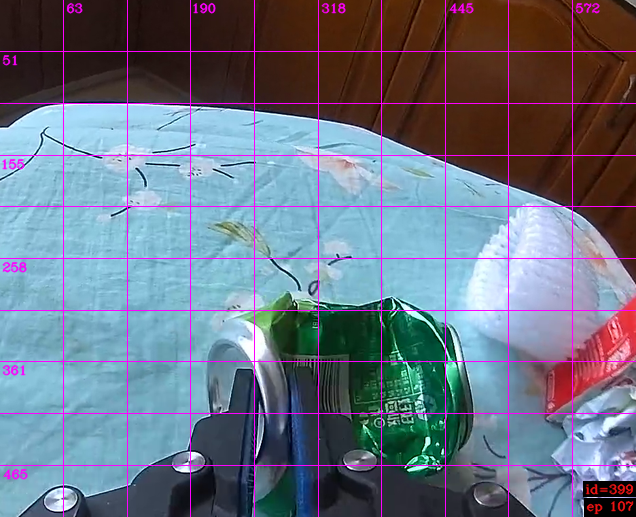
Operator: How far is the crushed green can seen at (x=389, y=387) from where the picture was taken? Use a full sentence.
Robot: In camera coordinates, the crushed green can seen at (x=389, y=387) has a depth of 5.2 inches.
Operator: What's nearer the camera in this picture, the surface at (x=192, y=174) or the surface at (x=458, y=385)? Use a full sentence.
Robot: Of the surface at (x=192, y=174) and the surface at (x=458, y=385), the shallower in depth is the surface at (x=458, y=385).
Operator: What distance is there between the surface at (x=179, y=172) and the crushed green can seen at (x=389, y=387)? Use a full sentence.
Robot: The direct distance between the surface at (x=179, y=172) and the crushed green can seen at (x=389, y=387) works out to 6.4 inches.
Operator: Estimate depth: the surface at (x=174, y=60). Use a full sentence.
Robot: The distance between the camera and the surface at (x=174, y=60) comes out to 44.2 inches.
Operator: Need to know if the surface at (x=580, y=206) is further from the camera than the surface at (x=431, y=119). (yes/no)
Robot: No
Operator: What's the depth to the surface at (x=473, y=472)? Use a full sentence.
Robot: The surface at (x=473, y=472) is at a depth of 6.2 inches.
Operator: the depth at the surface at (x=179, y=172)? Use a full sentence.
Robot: The depth of the surface at (x=179, y=172) is 8.7 inches.
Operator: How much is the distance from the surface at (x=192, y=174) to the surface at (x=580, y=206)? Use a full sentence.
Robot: As the crow flies, the surface at (x=192, y=174) to the surface at (x=580, y=206) is 29.1 inches.
